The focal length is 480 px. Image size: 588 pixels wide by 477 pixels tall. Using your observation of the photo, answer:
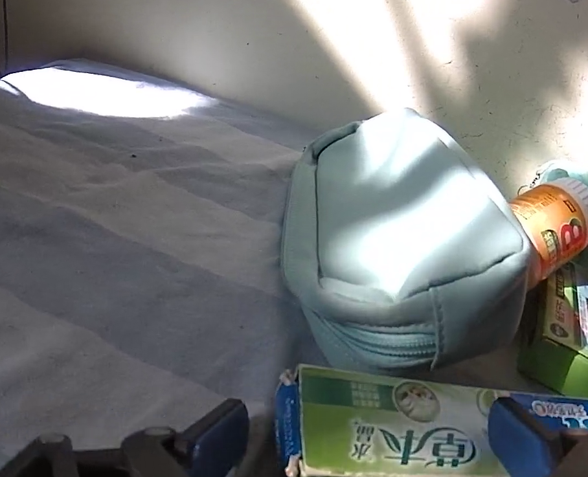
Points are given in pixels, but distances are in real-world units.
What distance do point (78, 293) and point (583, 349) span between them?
23.8cm

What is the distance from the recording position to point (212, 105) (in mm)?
415

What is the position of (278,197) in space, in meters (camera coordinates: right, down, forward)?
(-0.010, -0.026, 0.306)

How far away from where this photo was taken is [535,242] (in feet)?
0.779

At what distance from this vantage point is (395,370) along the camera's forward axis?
0.555 feet

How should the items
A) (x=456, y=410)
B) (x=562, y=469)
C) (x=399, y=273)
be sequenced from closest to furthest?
(x=562, y=469) → (x=456, y=410) → (x=399, y=273)

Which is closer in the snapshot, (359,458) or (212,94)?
(359,458)

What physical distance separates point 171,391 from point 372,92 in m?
0.321

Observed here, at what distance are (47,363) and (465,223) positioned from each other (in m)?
0.171

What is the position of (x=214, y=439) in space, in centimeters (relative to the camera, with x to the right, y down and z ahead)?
(-2.1, 4.9, 11.3)

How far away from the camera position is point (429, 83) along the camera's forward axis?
1.267ft

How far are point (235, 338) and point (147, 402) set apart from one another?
0.049 metres

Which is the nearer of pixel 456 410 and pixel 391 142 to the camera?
pixel 456 410

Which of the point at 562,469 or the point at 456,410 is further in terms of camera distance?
the point at 456,410

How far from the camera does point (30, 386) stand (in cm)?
14.8

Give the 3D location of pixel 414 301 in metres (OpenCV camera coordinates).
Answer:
(0.042, 0.022, 0.162)

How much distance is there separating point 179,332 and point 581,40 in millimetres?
373

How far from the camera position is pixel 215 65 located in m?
0.429

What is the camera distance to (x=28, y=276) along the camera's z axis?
0.625ft

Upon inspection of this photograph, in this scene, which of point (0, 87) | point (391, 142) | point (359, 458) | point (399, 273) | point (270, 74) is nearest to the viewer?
point (359, 458)

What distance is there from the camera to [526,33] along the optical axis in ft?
1.116

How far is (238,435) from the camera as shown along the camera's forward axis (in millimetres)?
128

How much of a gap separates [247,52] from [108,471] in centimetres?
39.4
